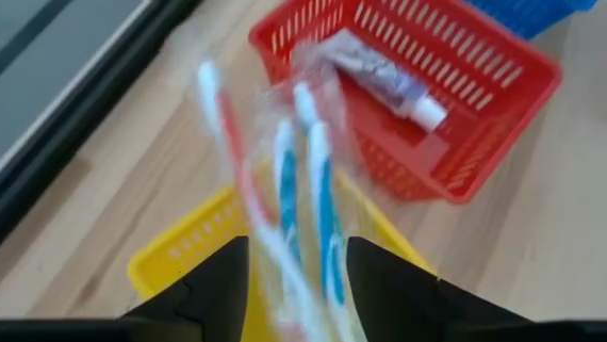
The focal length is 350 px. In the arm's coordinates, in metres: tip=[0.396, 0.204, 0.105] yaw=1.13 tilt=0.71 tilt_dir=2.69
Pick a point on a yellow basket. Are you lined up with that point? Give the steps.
Yellow basket: at (171, 259)
Where the gripper would land if lowered vertically: (291, 276)
Offset right in the picture: about -0.057 m
Offset up in the picture: about 0.009 m
Picture right, in the arm's axes = (cos(yaw), sin(yaw)) = (cos(1.13), sin(1.13)) = (0.427, 0.904)
Picture up, in the arm's axes = (-sin(yaw), cos(yaw)) = (-0.904, 0.427)
Move = offset right * picture right + offset up * picture up = -0.057 * (0.427, 0.904) + 0.009 * (-0.904, 0.427) = (-0.032, -0.048) m
Goal = tip + move = (0.396, 0.204) + (-0.032, -0.048) = (0.364, 0.156) m
Length of the move = sqrt((-0.032)^2 + (-0.048)^2) = 0.058 m
Lined up (within 0.02 m)? 0.058 >= 0.02, so no
